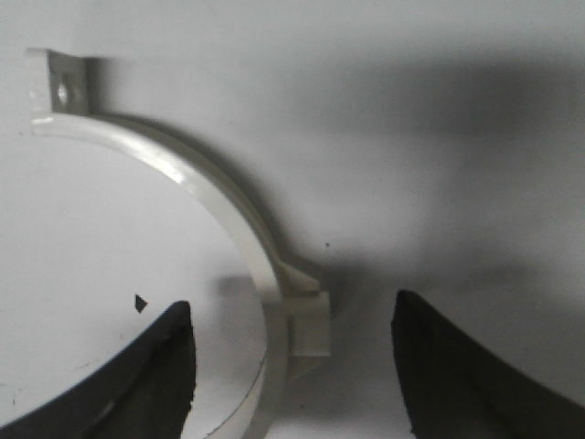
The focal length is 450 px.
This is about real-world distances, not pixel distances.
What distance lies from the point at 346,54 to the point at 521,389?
0.096 m

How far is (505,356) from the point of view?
14.7 cm

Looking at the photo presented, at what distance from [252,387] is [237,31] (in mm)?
108

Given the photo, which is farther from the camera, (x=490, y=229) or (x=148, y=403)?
(x=490, y=229)

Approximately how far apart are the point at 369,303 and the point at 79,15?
12.0 cm

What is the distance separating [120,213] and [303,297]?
0.061 m

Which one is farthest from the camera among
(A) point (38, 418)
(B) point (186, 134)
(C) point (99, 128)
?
(B) point (186, 134)

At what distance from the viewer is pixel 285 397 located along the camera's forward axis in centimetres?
14.8

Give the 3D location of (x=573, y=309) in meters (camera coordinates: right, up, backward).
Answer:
(0.090, -0.032, -0.144)

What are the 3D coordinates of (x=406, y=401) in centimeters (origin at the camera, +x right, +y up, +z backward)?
(2.8, -4.6, -10.8)

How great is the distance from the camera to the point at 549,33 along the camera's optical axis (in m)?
0.130

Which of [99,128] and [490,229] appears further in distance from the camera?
[490,229]

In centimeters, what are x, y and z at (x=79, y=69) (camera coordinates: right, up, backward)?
(-5.8, 3.8, -12.5)

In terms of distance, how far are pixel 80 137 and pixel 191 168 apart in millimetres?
29

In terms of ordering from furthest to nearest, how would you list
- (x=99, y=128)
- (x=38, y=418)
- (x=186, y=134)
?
(x=186, y=134) → (x=99, y=128) → (x=38, y=418)

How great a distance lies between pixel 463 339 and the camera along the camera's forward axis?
88 millimetres

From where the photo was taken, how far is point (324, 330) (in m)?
0.126

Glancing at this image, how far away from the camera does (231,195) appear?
0.392ft

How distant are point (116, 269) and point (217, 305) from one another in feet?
0.108

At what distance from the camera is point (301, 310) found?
0.126m

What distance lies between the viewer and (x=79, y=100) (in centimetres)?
12.4

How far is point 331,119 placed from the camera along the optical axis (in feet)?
0.437

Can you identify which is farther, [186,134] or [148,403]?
[186,134]
